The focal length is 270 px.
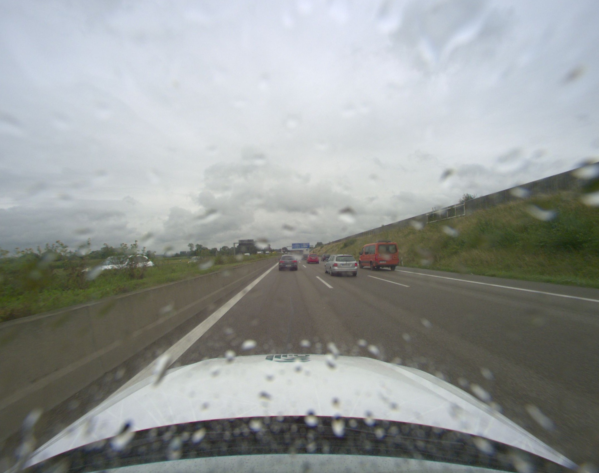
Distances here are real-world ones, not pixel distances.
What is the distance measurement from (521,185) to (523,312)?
31.0 meters

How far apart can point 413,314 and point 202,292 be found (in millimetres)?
5657

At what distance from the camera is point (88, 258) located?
668 cm

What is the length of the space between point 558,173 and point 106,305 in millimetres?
35921

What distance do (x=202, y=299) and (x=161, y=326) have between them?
2.52 meters

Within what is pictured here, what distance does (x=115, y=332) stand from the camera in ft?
12.0

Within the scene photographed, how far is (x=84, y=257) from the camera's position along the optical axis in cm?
598

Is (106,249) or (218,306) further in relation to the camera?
(218,306)

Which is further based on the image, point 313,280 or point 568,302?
point 313,280

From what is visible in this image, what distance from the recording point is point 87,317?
10.5 ft

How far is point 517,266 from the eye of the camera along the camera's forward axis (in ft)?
55.6

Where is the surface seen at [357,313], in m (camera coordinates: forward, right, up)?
(6.77, 1.43, -1.91)

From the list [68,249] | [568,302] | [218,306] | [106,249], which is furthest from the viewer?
[568,302]

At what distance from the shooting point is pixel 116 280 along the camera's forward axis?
21.2ft

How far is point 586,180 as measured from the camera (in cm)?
2454

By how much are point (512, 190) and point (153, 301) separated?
126 feet

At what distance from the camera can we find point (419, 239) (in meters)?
42.7

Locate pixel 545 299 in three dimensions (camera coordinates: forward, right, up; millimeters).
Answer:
(8629, 7493, -1934)

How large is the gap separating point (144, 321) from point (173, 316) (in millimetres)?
1071

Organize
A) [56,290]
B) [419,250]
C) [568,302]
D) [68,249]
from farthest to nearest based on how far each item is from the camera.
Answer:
[419,250] → [568,302] → [68,249] → [56,290]

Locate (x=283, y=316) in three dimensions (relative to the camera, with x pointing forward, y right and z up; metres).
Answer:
(6.42, -0.42, -1.91)

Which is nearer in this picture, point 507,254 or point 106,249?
point 106,249

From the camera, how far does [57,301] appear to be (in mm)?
3345
